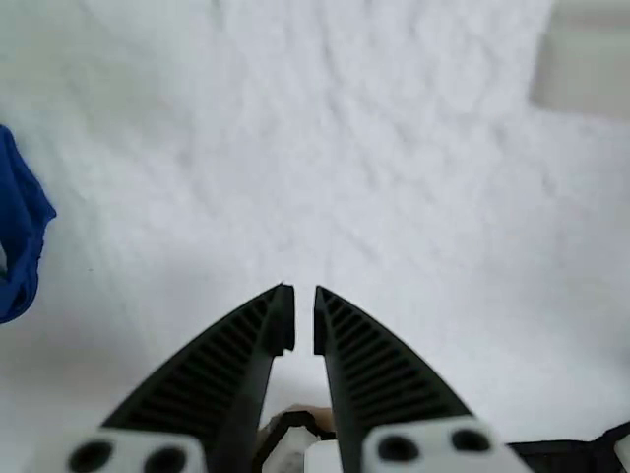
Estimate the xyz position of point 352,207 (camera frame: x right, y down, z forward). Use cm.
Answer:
(1.6, -1.3, 19.4)

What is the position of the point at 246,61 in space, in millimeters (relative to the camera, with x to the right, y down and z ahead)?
(-25, -63, 161)

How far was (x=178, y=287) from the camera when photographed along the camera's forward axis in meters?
0.216

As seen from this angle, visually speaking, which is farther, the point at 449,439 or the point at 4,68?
the point at 4,68

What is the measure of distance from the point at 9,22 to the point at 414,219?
0.171 metres

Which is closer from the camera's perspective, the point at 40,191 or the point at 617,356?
the point at 40,191

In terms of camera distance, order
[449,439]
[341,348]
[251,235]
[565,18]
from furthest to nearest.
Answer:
[251,235] > [565,18] > [341,348] > [449,439]

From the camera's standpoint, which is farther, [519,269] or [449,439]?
[519,269]

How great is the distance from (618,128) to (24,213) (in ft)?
0.782

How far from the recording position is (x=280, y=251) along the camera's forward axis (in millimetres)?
206

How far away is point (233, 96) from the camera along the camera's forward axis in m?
0.167

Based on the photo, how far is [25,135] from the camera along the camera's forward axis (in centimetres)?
17.4

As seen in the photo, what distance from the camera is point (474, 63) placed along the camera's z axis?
163 millimetres

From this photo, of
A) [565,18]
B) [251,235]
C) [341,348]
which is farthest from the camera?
[251,235]

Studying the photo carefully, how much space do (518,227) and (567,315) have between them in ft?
0.213

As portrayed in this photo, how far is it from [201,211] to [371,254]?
3.13 inches

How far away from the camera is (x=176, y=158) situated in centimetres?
18.0

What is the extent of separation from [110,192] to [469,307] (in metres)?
0.176

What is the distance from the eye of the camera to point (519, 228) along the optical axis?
0.201 metres

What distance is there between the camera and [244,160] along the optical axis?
18.1 centimetres

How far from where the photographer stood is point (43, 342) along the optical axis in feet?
0.767

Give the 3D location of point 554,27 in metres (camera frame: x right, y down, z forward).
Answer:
(0.084, -0.074, 0.157)

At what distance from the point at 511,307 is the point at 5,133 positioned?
234mm
